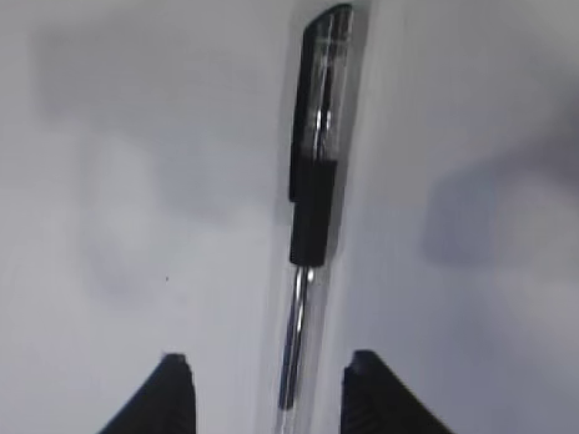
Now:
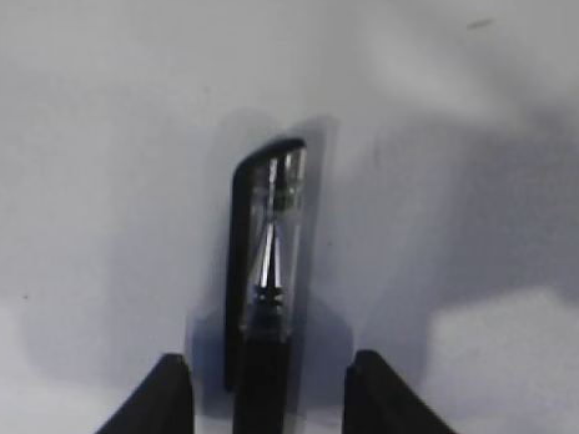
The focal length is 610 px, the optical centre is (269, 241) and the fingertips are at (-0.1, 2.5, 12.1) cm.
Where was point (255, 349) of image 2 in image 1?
[310, 163]
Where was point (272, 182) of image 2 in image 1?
[329, 34]
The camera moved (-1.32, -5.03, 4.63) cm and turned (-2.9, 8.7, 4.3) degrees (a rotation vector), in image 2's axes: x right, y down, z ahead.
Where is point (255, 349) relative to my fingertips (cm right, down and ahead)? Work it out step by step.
In image 1: (310, 163)
Lens distortion: small
With the camera's turn undone = (310, 163) rotated by (2.9, -8.7, -4.3) degrees = (210, 132)
Parallax in y = 132 - 349 = -217 px
Pixels from centre = 132 - 241 = -109 px
Depth = (focal length × move down - pixels from centre × move ahead) / parallax = (610 × (-5.03) - (-109) × 4.63) / (-217) = (-3068.3 - (-504.67)) / (-217) = -2563.63 / (-217) = 11.8 cm
Right of the camera = (x - centre x) × depth / focal length = (255 - 269) × 11.8 / 610 = -0.3 cm
Down from the camera = (y - centre y) × depth / focal length = (349 - 241) × 11.8 / 610 = 2.1 cm
From the fingertips = (right, down, depth) - fingertips = (-0.3, 2.1, 11.8) - (-0.1, 2.5, 12.1) = (-0.2, -0.4, -0.3) cm
If I closed now, would that point be between the fingertips? yes
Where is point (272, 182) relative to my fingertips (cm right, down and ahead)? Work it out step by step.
In image 1: (329, 34)
Lens distortion: small
With the camera's turn undone = (329, 34) rotated by (2.9, -8.7, -4.3) degrees = (219, -1)
Parallax in y = -1 - 182 = -183 px
Pixels from centre = -1 - 241 = -242 px
Depth = (focal length × move down - pixels from centre × move ahead) / parallax = (610 × (-5.03) - (-242) × 4.63) / (-183) = (-3068.3 - (-1120.46)) / (-183) = -1947.84 / (-183) = 10.6 cm
Right of the camera = (x - centre x) × depth / focal length = (272 - 269) × 10.6 / 610 = 0.1 cm
Down from the camera = (y - centre y) × depth / focal length = (182 - 241) × 10.6 / 610 = -1.0 cm
From the fingertips = (right, down, depth) - fingertips = (0.1, -1.0, 10.6) - (-0.1, 2.5, 12.1) = (0.2, -3.5, -1.5) cm
If I closed now, would that point be between the fingertips? no
